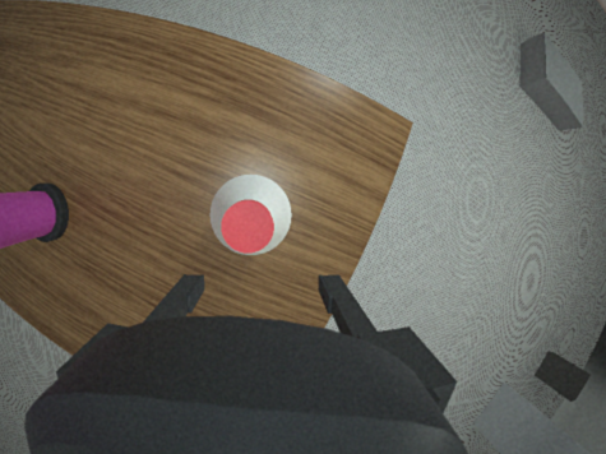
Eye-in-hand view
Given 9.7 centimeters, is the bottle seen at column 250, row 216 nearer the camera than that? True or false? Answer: False
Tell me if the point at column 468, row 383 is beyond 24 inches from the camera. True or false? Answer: True
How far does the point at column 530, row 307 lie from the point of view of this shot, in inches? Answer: 54.5 inches
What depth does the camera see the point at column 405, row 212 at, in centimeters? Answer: 110.1 centimeters
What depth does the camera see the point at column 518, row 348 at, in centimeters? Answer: 143.6 centimeters
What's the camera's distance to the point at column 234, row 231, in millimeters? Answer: 152 millimeters
